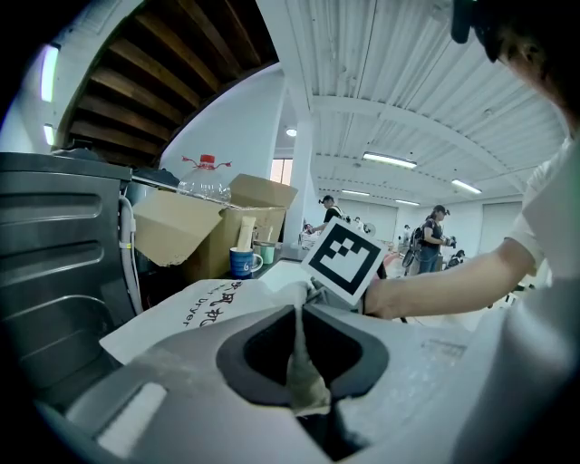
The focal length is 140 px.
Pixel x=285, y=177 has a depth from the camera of 389.6 cm.
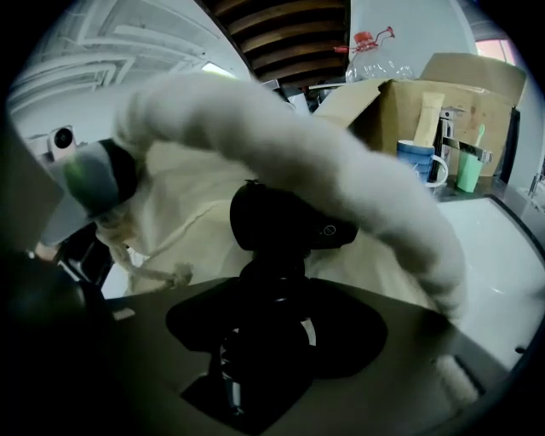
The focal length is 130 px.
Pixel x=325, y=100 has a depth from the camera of 43.3 cm.
